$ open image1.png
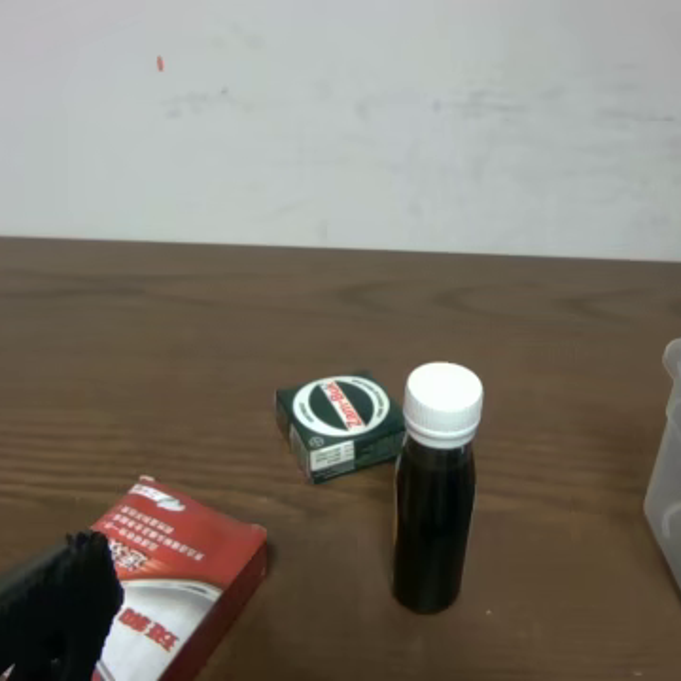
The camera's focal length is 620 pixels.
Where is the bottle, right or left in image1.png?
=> Right
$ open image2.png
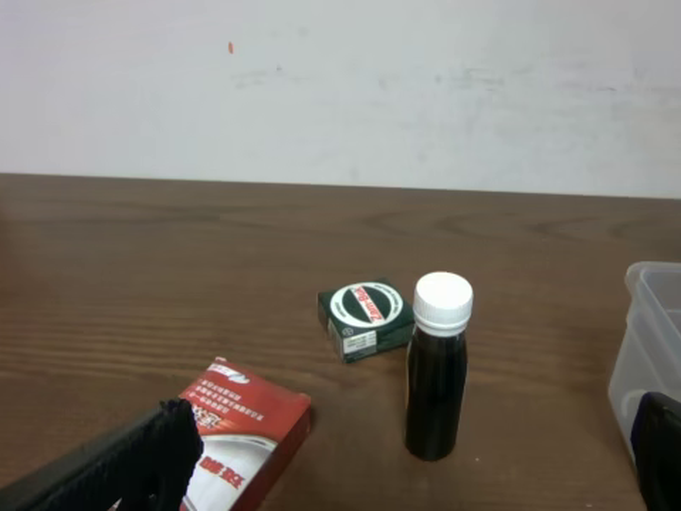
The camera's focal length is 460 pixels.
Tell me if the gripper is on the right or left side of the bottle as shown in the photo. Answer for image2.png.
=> Left
